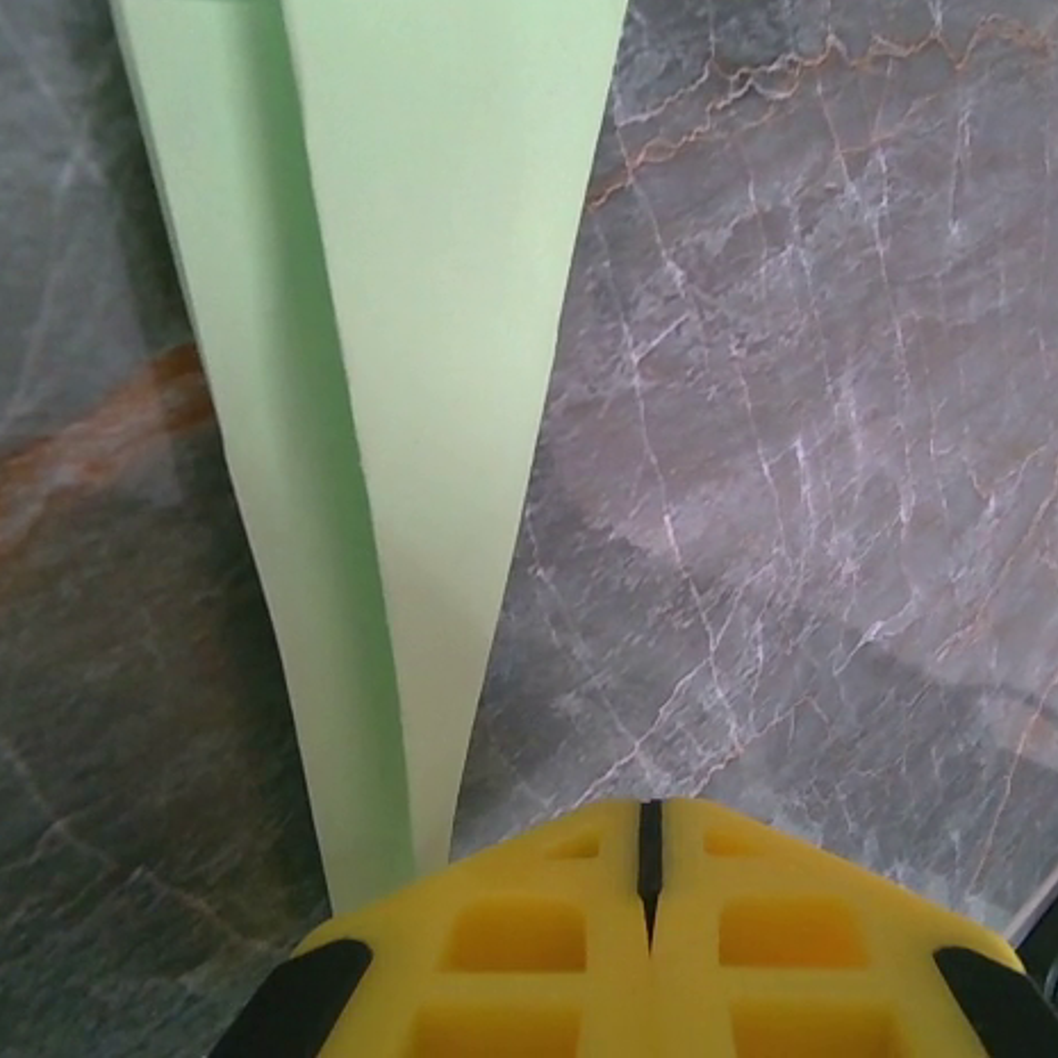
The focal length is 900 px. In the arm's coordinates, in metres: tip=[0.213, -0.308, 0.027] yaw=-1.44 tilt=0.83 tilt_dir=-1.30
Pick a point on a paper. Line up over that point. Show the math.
Paper: at (205, 58)
Where the gripper would land: (543, 778)
Gap right in the picture: about -0.027 m
Gap up in the picture: about 0.073 m
Picture right, in the arm's axes = (cos(yaw), sin(yaw)) = (cos(-1.44), sin(-1.44)) = (0.130, -0.991)
Picture up, in the arm's axes = (-sin(yaw), cos(yaw)) = (0.991, 0.130)
Move = gap right * picture right + gap up * picture up = -0.027 * (0.130, -0.991) + 0.073 * (0.991, 0.130) = (0.069, 0.036) m
Target = tip + move = (0.213, -0.308) + (0.069, 0.036) = (0.282, -0.272) m
Length of the move = sqrt(0.069^2 + 0.036^2) = 0.078 m
Lined up before moving (within 0.02 m)? 0.078 >= 0.02, so no
